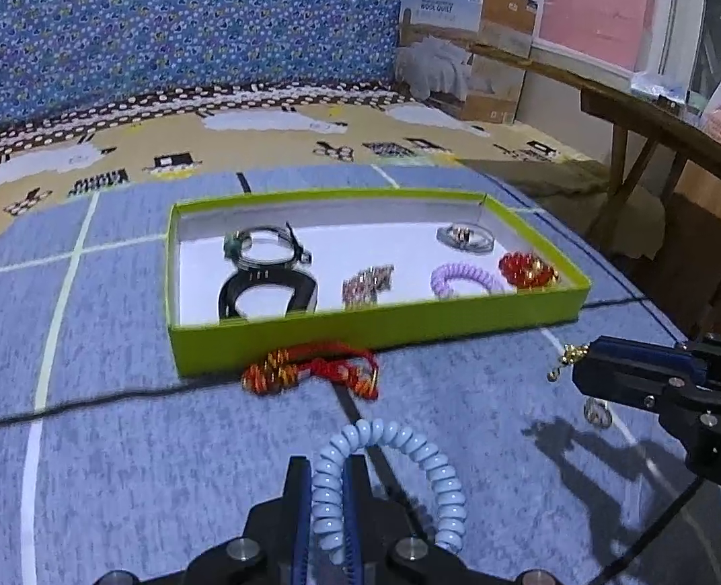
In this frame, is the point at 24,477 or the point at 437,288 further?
the point at 437,288

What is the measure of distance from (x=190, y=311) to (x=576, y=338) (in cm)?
26.0

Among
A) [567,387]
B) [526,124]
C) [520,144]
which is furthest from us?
[526,124]

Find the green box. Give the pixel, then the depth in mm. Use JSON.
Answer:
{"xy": [378, 330], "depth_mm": 216}

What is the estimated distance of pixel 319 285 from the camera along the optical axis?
26.9 centimetres

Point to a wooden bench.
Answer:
[667,121]

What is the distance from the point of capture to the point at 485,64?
1.18 m

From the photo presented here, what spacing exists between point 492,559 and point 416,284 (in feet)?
0.61

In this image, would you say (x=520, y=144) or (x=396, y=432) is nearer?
(x=396, y=432)

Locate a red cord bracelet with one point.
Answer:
[311, 370]

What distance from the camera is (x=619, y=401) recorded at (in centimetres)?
14.1

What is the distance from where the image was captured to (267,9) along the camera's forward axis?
1135mm

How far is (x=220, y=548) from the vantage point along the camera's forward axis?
69 mm

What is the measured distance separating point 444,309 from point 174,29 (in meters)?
1.34

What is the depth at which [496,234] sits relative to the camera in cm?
37.0

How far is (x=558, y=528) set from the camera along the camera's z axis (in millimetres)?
149

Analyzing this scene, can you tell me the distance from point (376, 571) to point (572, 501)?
0.14m

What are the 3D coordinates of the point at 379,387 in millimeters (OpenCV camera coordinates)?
(10, 48, 205)

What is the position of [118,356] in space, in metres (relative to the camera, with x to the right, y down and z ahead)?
(-0.131, 0.031, 0.195)

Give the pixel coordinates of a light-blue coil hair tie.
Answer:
[438,477]

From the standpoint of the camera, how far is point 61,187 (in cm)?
54.5
